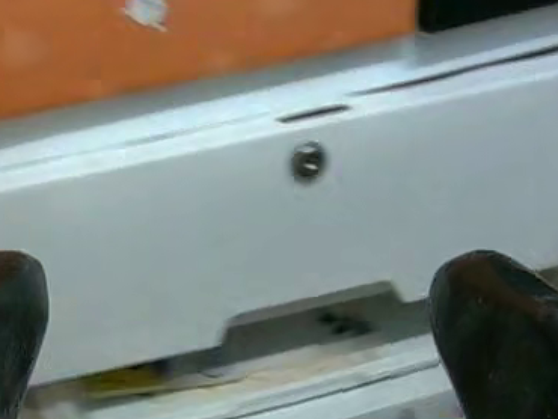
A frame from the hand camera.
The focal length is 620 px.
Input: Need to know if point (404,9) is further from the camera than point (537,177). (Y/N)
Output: N
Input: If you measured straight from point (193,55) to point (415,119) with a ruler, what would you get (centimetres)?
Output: About 13.2 cm
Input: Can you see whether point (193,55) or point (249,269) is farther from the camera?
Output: Point (249,269)
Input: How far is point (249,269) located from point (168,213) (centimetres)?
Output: About 7.0 cm
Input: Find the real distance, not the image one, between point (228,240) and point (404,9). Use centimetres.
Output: About 16.2 cm
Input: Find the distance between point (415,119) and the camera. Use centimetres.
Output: About 36.6 cm
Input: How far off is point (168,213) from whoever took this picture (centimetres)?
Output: About 35.2 cm
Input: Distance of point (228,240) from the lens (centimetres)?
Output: About 37.5 cm
